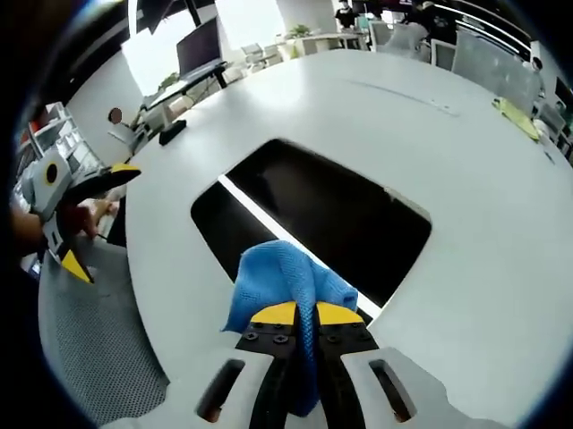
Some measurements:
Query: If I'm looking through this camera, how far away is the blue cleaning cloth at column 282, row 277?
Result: ~4.8 inches.
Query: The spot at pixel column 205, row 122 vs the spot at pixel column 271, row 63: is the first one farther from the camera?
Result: No.
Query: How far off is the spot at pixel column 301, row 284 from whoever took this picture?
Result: ~4.4 inches.
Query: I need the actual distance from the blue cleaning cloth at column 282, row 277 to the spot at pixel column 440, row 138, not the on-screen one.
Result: ~11.2 inches.
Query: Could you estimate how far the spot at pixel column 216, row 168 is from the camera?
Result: ~10.0 inches.
